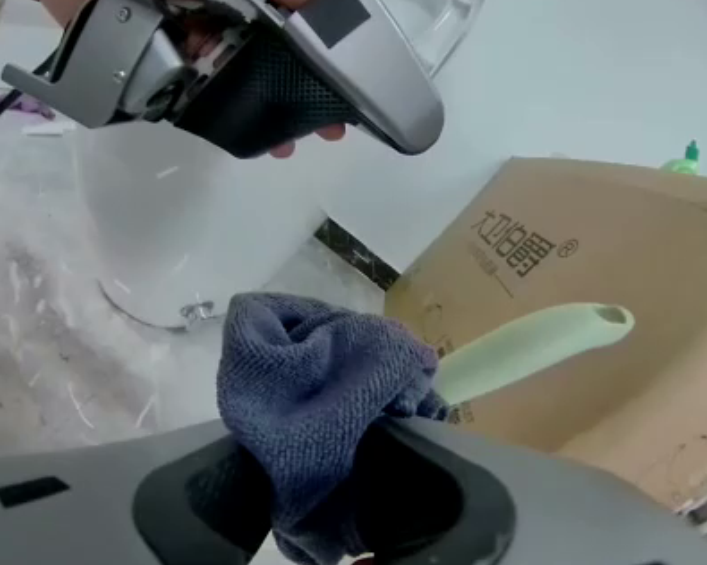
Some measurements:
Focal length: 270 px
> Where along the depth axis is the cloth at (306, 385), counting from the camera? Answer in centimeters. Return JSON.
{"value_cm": 8.6}
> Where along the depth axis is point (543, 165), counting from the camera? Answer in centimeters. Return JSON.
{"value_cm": 54.1}
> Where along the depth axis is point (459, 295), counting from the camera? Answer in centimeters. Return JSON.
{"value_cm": 54.0}
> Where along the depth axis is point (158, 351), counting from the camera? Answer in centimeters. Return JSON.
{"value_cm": 33.2}
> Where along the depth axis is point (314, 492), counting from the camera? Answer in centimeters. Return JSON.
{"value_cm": 7.7}
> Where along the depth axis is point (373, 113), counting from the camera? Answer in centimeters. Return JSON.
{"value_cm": 9.2}
